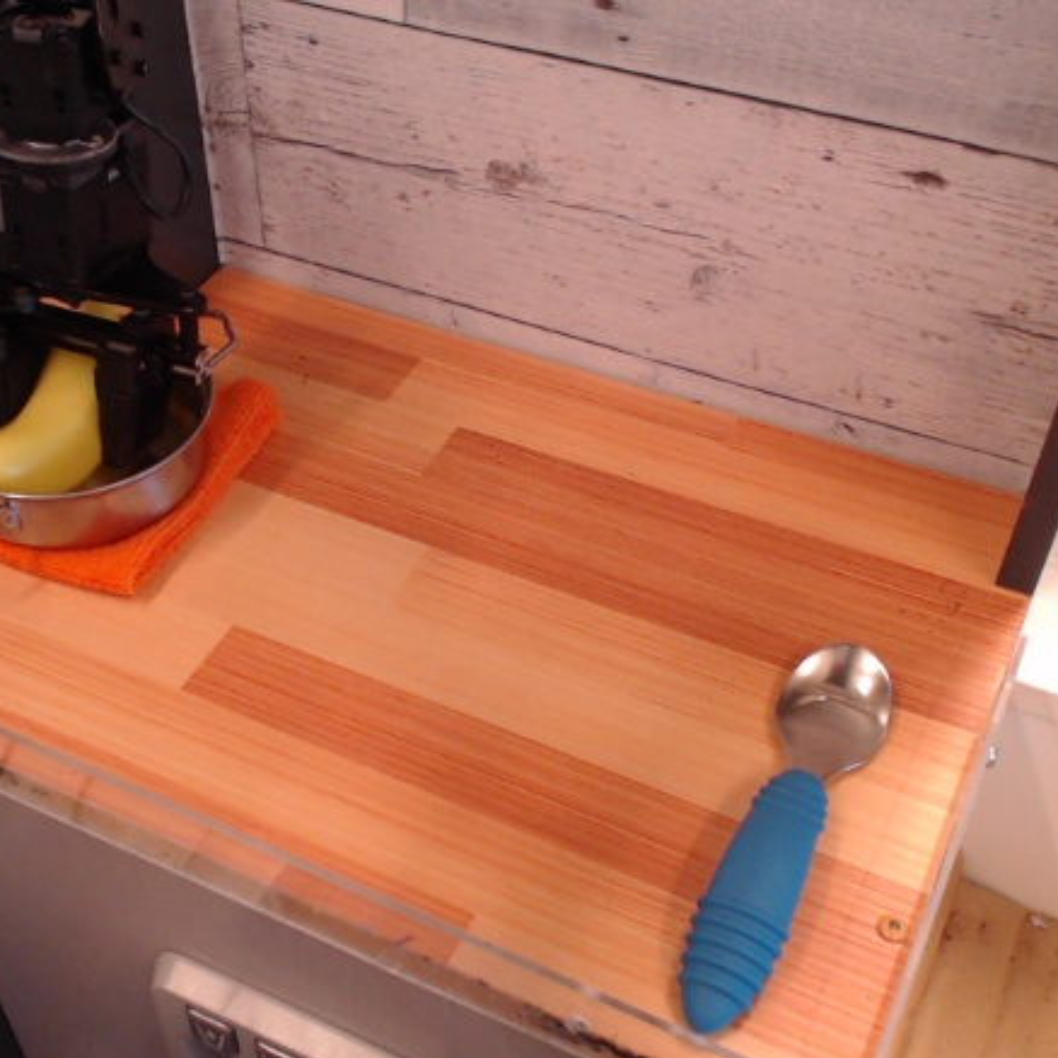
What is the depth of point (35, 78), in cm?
43.4
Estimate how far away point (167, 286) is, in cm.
47.7
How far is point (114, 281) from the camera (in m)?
0.477
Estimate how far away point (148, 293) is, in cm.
47.2
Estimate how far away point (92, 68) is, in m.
0.442
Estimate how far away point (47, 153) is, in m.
0.442
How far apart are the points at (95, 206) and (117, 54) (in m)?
0.048
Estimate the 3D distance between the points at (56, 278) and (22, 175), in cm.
3.4
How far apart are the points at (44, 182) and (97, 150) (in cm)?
2.0
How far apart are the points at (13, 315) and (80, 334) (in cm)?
2.6
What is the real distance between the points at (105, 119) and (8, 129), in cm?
3.2
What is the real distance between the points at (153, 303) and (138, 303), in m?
0.005
